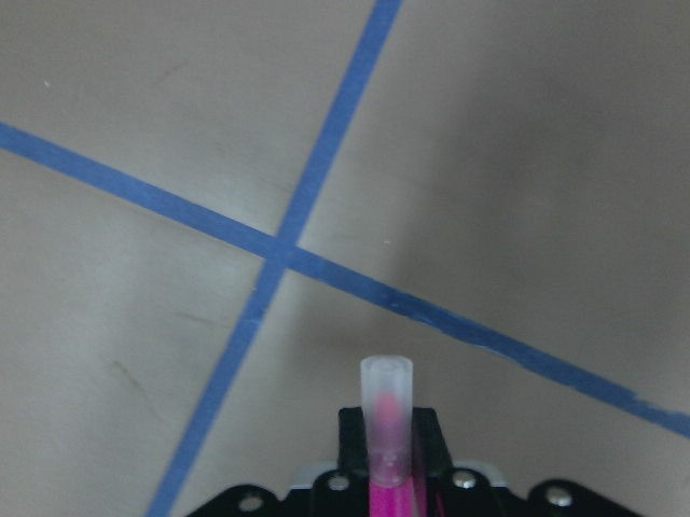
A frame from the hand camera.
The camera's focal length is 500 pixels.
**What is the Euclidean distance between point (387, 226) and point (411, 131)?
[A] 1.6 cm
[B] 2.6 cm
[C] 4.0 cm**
C

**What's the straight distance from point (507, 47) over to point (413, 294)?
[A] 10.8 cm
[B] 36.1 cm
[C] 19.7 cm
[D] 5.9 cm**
A

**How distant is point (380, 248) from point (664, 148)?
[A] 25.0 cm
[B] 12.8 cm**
B

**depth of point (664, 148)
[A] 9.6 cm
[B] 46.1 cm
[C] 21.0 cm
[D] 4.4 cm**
C

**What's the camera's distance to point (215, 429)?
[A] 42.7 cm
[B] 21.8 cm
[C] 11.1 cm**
B

